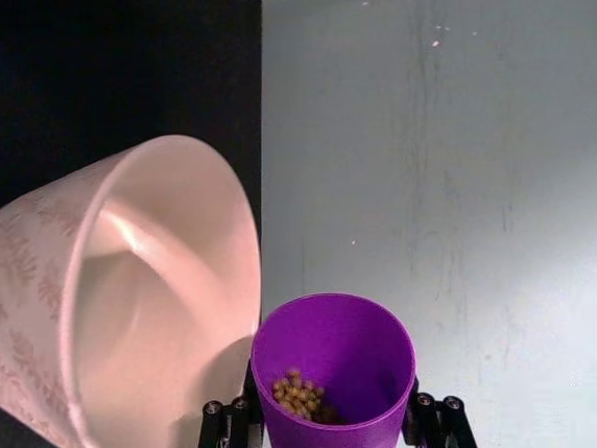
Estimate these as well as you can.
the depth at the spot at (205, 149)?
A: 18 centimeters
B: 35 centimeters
A
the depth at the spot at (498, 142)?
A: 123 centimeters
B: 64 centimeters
B
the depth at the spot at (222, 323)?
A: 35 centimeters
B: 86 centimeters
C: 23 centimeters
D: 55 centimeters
C
